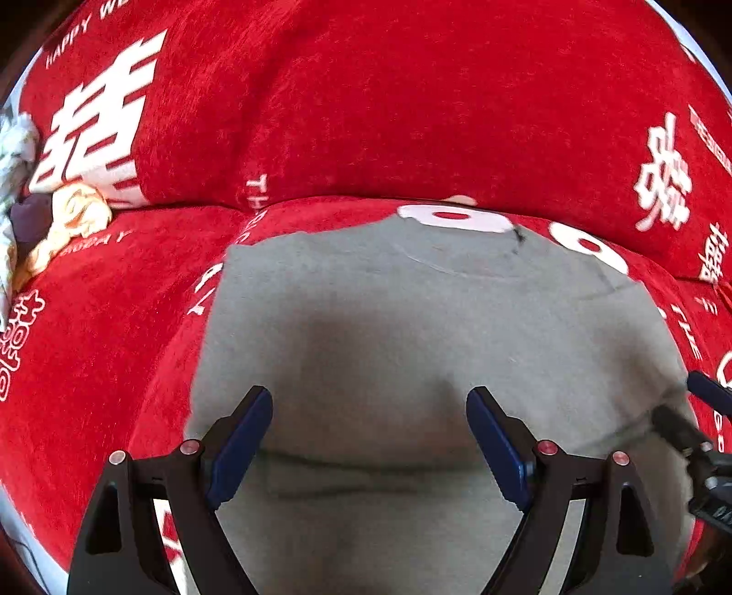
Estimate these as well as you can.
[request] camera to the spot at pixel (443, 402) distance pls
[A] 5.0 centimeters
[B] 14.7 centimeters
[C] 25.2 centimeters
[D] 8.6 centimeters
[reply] [B] 14.7 centimeters
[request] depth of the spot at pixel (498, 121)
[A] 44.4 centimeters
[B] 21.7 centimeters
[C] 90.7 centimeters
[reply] [B] 21.7 centimeters
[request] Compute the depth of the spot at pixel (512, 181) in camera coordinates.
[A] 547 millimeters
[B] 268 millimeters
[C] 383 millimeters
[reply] [B] 268 millimeters
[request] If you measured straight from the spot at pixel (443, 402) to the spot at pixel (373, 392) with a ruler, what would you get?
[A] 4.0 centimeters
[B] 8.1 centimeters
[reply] [A] 4.0 centimeters
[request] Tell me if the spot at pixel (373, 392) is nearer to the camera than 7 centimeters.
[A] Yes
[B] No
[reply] [B] No
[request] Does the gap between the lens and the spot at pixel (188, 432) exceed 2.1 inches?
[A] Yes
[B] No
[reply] [A] Yes
